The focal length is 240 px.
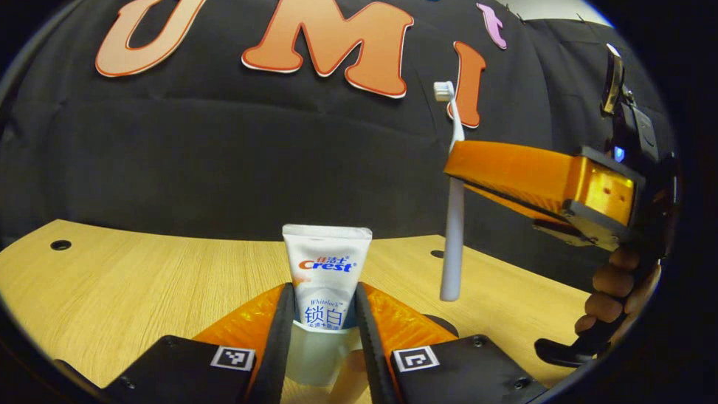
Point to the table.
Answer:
(133, 283)

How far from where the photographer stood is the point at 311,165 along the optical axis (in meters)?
0.489

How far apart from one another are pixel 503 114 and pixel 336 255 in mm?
977

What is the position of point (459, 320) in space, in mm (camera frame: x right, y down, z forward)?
(151, 191, 278)

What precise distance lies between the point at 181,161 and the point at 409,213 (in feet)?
1.931

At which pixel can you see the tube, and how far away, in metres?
(326,281), 0.127 metres

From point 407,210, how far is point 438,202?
0.126m

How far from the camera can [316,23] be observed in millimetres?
372

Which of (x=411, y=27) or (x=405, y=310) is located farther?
(x=411, y=27)

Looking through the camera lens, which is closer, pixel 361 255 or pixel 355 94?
pixel 361 255

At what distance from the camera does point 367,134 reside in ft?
1.713

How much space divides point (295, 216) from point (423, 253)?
328 millimetres

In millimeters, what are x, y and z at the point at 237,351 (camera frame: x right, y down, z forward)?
(-41, 63, 61)

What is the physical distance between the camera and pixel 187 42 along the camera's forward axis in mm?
269

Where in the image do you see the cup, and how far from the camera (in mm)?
(311, 365), 118 mm

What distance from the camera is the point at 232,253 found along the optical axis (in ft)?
1.325

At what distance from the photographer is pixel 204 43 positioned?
0.289 metres

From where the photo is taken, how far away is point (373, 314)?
11.2cm

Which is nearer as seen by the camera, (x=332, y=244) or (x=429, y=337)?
(x=429, y=337)

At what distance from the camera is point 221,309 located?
232mm
